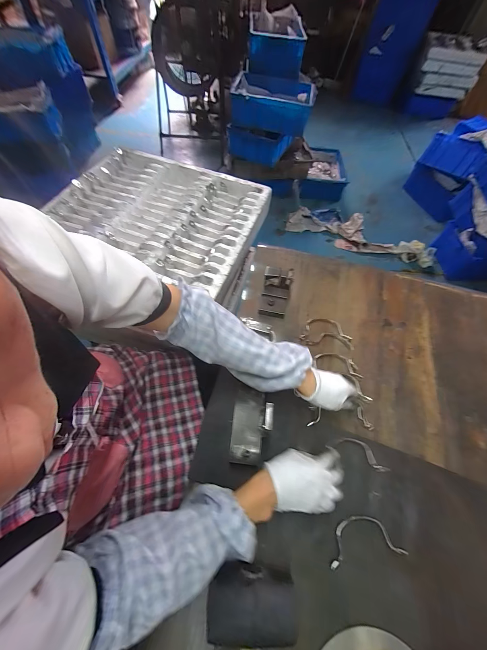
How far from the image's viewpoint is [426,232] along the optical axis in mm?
1877

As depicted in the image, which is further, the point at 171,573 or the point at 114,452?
the point at 114,452

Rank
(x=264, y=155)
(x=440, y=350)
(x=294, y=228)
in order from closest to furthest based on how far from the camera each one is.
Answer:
(x=440, y=350) < (x=264, y=155) < (x=294, y=228)

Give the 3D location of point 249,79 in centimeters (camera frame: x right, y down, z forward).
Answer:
(3.6, -153.2, 157.0)

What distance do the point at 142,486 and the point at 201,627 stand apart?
20.5cm

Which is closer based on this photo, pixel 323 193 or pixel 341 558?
pixel 341 558

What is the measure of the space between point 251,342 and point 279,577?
1.101 ft

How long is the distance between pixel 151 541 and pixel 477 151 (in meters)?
2.396

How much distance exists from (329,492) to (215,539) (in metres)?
0.177

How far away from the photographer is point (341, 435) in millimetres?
483

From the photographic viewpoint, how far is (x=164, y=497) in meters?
0.454

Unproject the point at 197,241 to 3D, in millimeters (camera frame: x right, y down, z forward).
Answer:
(-126, -230, 689)

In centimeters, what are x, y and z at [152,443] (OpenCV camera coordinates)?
(-17.6, 22.8, 48.5)

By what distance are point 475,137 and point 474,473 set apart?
83.04 inches

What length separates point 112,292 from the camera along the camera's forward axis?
0.297 metres

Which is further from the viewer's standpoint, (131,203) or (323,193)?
(323,193)

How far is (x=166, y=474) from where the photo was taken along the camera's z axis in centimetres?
46.1

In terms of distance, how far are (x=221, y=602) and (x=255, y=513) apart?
10.8 cm

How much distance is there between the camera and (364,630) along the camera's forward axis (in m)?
0.361

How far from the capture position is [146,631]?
29.1 centimetres

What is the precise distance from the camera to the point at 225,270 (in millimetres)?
613

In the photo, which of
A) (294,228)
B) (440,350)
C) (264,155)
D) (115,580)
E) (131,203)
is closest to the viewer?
(115,580)

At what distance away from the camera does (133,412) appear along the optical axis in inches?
19.86
